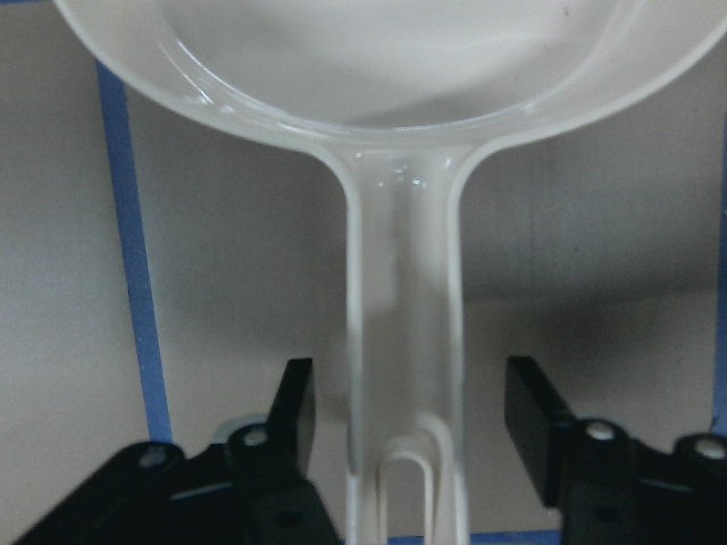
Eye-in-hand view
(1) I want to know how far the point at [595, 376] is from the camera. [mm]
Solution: Somewhere near 221 mm.
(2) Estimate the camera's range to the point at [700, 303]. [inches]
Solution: It's about 8.5 in away.
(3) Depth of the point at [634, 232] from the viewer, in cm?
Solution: Close to 21.2 cm.
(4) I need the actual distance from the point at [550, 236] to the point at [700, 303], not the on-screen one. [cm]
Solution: ~6.8 cm
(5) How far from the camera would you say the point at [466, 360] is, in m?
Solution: I'd estimate 0.221 m.
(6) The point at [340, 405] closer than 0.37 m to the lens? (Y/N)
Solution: Y.
